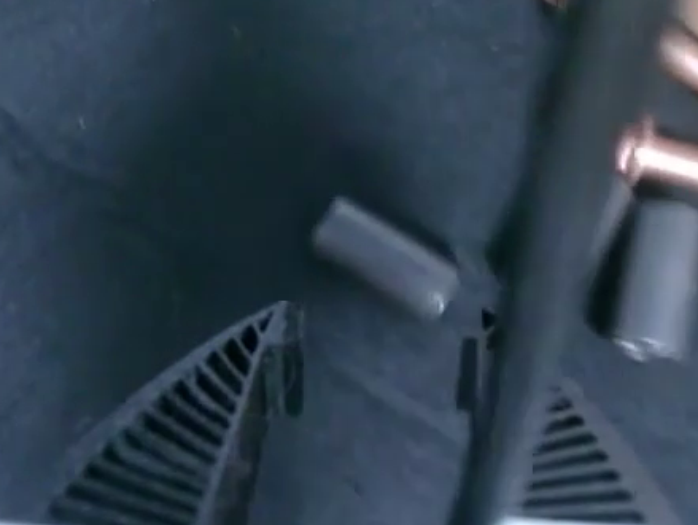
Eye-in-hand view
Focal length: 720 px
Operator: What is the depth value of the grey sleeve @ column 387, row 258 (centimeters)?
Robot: 19.9 cm
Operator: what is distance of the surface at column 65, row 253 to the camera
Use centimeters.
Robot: 21.8 cm
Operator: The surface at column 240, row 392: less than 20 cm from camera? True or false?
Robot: true
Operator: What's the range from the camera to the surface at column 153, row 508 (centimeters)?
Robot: 8.8 cm
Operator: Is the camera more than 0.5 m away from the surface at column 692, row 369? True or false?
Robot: false
